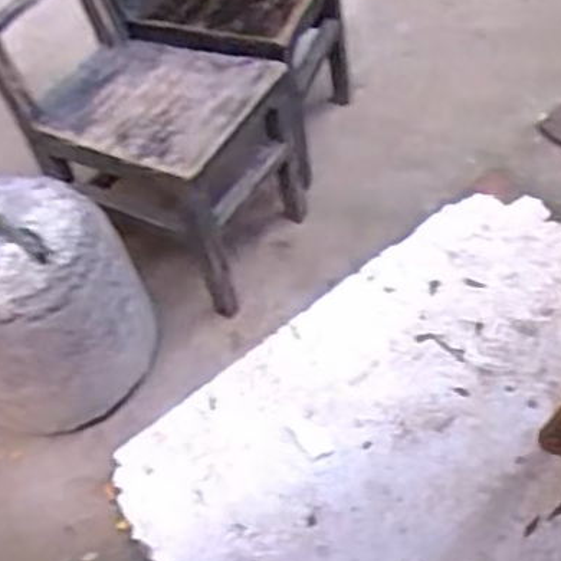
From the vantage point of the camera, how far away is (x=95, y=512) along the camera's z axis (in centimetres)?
139.7

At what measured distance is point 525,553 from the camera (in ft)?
4.109

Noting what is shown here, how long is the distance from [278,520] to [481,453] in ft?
1.098

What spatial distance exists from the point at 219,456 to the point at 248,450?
0.046 meters

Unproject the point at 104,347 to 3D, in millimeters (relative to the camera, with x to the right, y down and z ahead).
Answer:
(-276, 106, 1424)

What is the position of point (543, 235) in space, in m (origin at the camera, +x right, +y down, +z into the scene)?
(0.489, -0.085, 1.613)

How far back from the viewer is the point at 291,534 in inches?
52.41

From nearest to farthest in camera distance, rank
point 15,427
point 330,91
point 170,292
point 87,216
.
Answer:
point 87,216 < point 15,427 < point 170,292 < point 330,91

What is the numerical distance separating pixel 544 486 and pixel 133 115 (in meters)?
0.892

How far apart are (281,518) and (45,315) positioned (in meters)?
0.461

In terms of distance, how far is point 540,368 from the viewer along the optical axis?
1.454 metres

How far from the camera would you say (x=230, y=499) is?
4.509ft

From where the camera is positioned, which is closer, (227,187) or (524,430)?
(524,430)

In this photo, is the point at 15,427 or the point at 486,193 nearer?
the point at 15,427

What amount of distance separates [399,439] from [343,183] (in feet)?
2.156

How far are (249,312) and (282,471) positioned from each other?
0.330 meters

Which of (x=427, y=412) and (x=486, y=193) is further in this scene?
(x=486, y=193)

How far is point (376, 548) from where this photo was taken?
4.270 ft

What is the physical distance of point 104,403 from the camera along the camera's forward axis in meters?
1.476

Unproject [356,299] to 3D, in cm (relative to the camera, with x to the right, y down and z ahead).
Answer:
(13.7, 3.5, 159.1)

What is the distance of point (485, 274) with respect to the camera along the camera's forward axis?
5.211 feet

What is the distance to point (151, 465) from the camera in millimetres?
1420

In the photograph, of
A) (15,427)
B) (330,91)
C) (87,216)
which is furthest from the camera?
(330,91)
